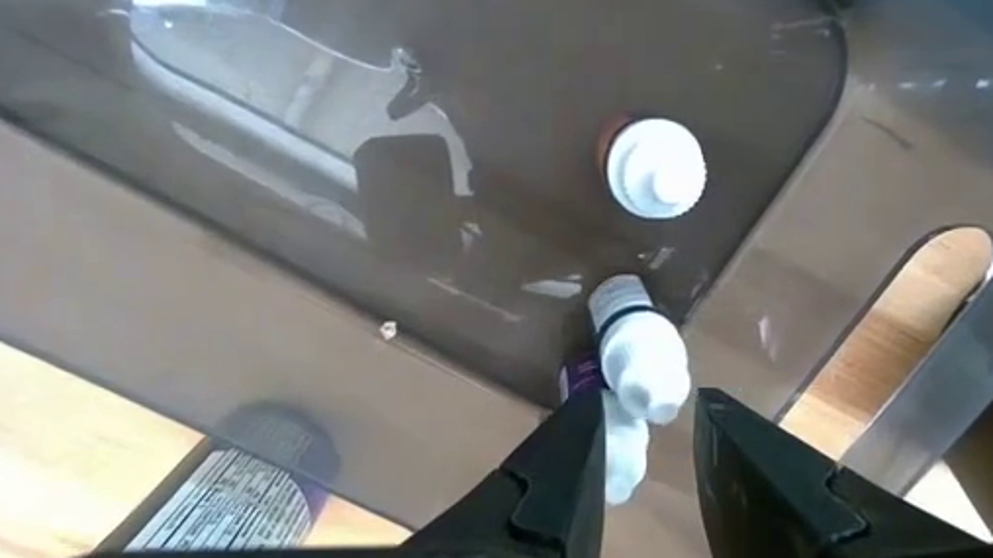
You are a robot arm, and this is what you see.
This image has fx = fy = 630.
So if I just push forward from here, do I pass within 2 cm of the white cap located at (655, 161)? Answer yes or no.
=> No
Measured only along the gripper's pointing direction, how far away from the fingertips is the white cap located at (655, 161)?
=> ~1.0 cm
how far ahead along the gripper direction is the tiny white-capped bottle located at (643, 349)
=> ~0.9 cm
